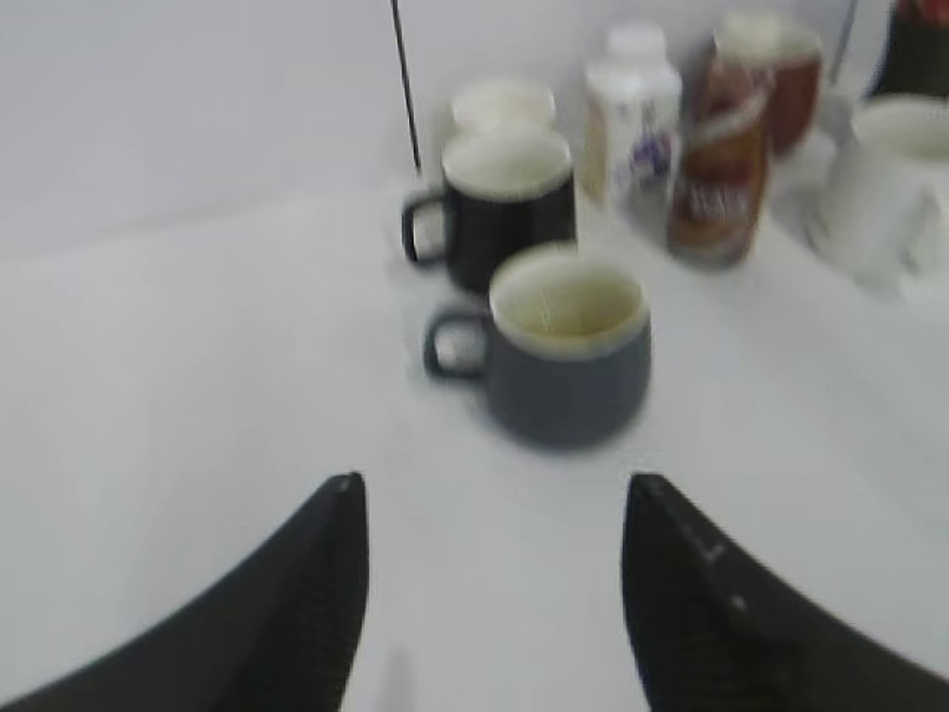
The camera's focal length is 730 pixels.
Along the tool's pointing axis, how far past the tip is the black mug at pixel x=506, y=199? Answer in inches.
Around 12.9 in to go.

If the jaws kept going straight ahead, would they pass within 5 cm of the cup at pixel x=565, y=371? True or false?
False.

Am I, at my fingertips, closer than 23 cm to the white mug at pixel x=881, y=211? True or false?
False.

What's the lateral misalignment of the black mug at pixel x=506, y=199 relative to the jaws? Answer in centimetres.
1.4 cm right or so.

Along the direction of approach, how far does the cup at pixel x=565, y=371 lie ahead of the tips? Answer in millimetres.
Still 205 mm.

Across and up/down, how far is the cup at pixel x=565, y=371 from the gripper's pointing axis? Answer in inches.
It's 1.5 in right and 2.4 in down in the gripper's frame.

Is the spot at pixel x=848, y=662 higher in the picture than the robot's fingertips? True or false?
False.

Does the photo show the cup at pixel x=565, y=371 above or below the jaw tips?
The cup at pixel x=565, y=371 appears above the jaw tips in the photo.

